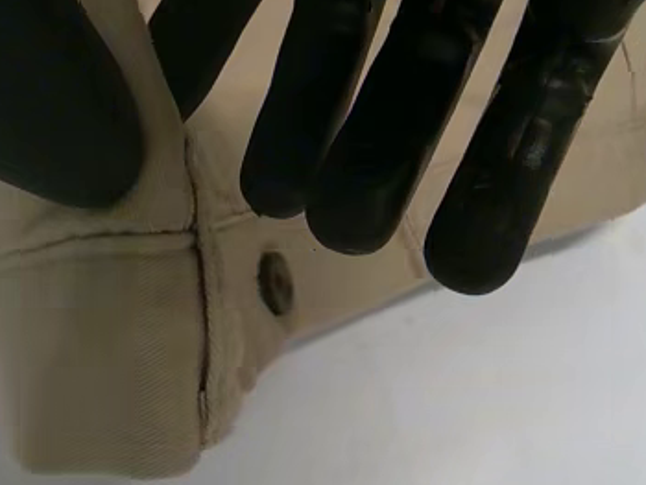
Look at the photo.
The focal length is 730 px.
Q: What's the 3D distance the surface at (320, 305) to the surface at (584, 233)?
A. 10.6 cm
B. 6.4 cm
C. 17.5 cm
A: C
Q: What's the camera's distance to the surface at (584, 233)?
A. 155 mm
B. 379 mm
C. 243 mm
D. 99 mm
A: B
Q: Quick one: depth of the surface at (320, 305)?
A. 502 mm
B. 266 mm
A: B
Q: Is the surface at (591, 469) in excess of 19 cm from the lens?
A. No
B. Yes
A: B
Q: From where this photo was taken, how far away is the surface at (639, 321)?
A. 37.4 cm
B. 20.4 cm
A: A
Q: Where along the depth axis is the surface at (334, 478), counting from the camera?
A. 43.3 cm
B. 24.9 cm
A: B
